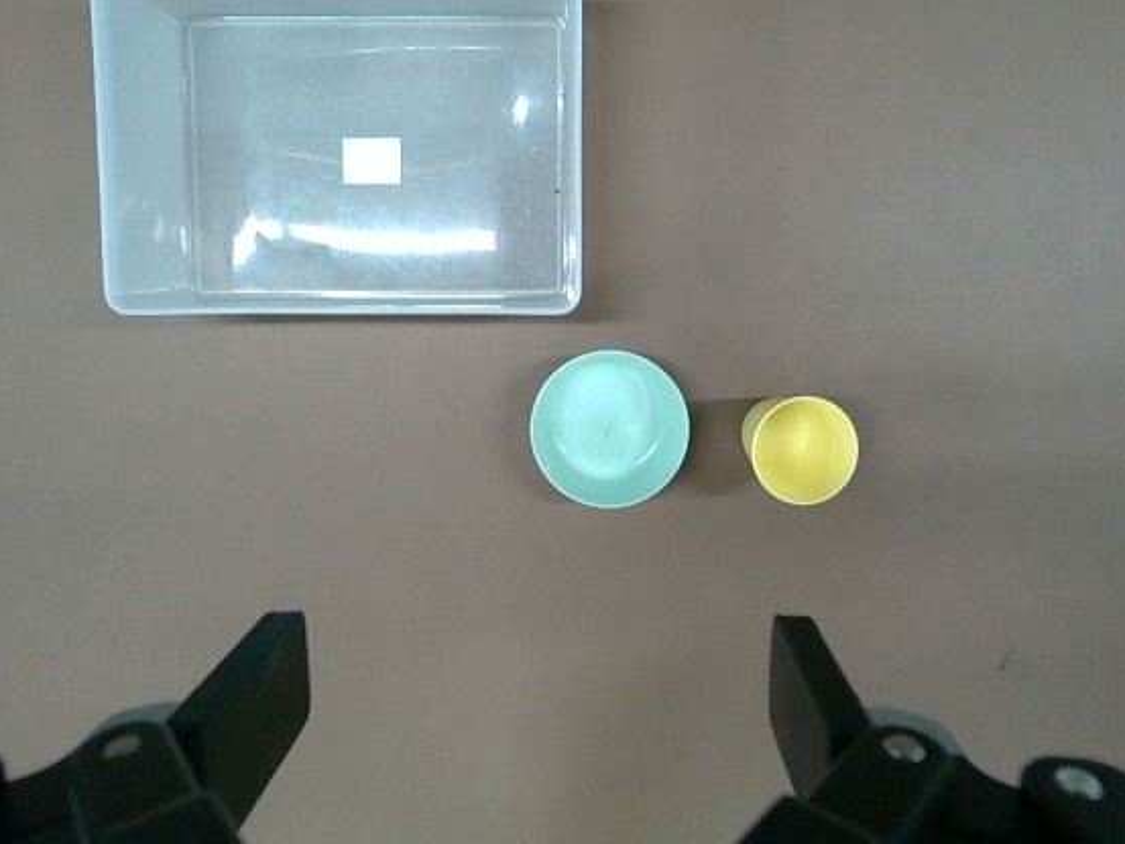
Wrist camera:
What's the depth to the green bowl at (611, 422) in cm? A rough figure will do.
64 centimetres
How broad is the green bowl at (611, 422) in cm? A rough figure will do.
12 centimetres
